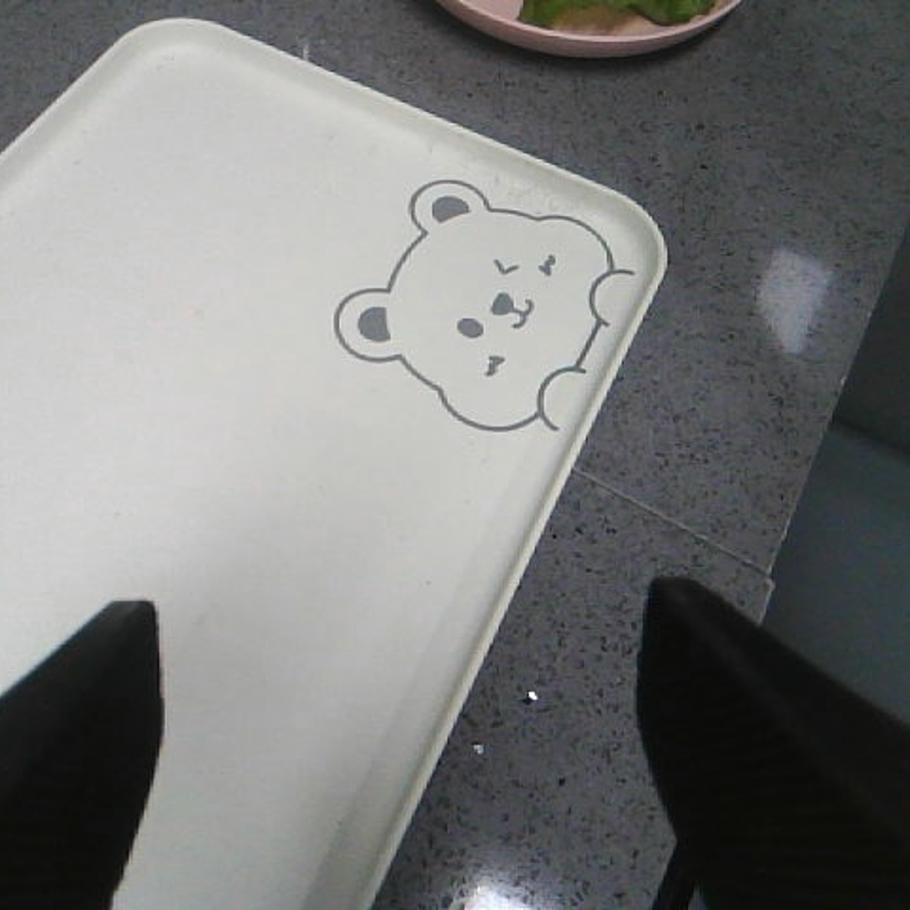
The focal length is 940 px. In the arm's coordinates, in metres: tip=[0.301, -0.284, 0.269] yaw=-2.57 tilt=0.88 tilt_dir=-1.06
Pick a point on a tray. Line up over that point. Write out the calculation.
Tray: at (254, 351)
Going straight down, the gripper lands at: (333, 808)
Offset right in the image ≈ -0.035 m
Offset up in the image ≈ 0.164 m
Image right, in the arm's axes = (cos(yaw), sin(yaw)) = (cos(-2.57), sin(-2.57)) = (-0.841, -0.541)
Image up, in the arm's axes = (-sin(yaw), cos(yaw)) = (0.541, -0.841)
Move = offset right · image right + offset up · image up = -0.035 · (-0.841, -0.541) + 0.164 · (0.541, -0.841) = (0.118, -0.119) m
Target = tip + move = (0.301, -0.284) + (0.118, -0.119) = (0.419, -0.403) m
Length of the move = √(0.118² + (-0.119)²) = 0.168 m
Lined up before the move (within 0.02 m)? 0.168 ≥ 0.02, so no
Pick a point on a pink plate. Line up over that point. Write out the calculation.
Pink plate: at (565, 46)
Going straight down, the gripper lands at: (333, 808)
Offset right in the image ≈ 0.098 m
Offset up in the image ≈ 0.329 m
Image right, in the arm's axes = (cos(yaw), sin(yaw)) = (cos(-2.57), sin(-2.57)) = (-0.841, -0.541)
Image up, in the arm's axes = (-sin(yaw), cos(yaw)) = (0.541, -0.841)
Move = offset right · image right + offset up · image up = 0.098 · (-0.841, -0.541) + 0.329 · (0.541, -0.841) = (0.096, -0.330) m
Target = tip + move = (0.301, -0.284) + (0.096, -0.330) = (0.397, -0.614) m
Length of the move = √(0.096² + (-0.330)²) = 0.344 m
Lined up before the move (within 0.02 m)? 0.344 ≥ 0.02, so no
